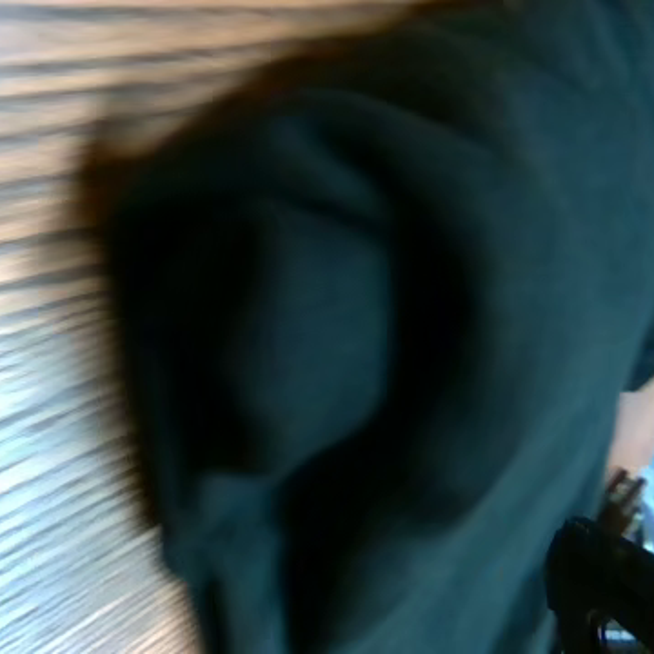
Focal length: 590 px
How far should the hand move laterally to line up with the dark fabric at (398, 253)?
0.023 m to the right

Depth of the dark fabric from the viewer?
0.102 m

